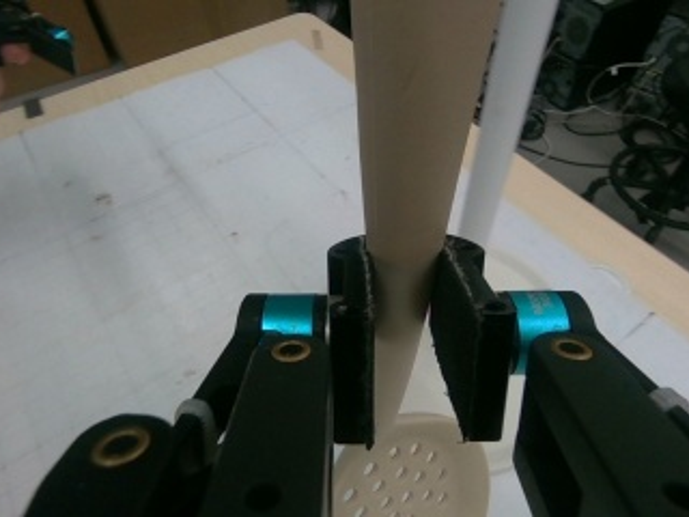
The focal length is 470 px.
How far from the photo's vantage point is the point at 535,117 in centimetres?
164.3

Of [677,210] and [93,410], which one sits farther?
[677,210]

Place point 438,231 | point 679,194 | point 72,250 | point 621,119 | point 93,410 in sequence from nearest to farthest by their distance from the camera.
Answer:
point 438,231, point 93,410, point 72,250, point 679,194, point 621,119

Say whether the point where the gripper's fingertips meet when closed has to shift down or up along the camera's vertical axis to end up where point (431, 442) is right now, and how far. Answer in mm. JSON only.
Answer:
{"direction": "down", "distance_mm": 56}

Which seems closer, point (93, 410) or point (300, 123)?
point (93, 410)

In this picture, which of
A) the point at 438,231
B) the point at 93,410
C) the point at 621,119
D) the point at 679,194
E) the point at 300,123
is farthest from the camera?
the point at 621,119

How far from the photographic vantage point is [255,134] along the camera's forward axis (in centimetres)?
55.1

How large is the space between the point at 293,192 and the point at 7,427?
31.0 centimetres

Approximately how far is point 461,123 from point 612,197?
5.029 ft

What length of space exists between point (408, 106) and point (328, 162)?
0.457 m

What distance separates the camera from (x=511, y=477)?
12.20 inches

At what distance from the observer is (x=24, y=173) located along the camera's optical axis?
0.514m

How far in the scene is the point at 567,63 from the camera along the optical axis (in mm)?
1534

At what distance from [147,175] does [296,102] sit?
20.2 cm

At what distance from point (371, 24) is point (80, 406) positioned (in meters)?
0.379

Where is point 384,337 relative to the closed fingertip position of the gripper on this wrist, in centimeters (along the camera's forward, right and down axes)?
(1.9, 0.1, 1.4)

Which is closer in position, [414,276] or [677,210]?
[414,276]

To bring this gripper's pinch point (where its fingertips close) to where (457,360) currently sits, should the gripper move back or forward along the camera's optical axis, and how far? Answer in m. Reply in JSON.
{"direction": "back", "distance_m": 0.023}

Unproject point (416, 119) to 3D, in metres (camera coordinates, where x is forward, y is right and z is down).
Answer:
(0.072, 0.011, -0.021)

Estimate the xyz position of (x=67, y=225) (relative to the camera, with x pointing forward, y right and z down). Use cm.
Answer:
(46.7, -27.6, -3.3)

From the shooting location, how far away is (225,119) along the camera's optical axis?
22.39 inches

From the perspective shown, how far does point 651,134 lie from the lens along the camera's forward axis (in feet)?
4.967

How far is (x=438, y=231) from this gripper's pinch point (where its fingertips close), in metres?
0.024

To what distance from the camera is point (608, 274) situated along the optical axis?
0.410 metres

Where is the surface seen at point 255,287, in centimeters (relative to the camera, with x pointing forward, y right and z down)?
(41.6, -7.9, 2.6)

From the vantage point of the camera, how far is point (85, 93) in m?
0.618

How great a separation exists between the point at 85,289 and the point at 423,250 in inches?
15.99
